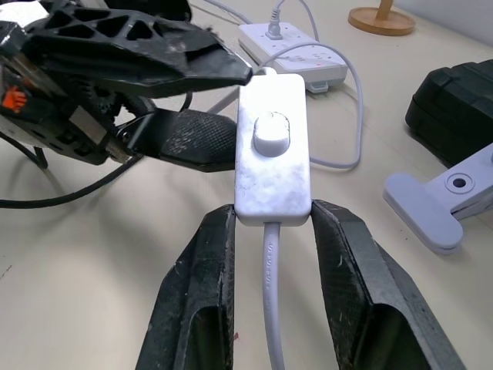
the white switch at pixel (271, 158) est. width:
2.5 centimeters.
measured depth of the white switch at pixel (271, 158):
10.4 centimeters.
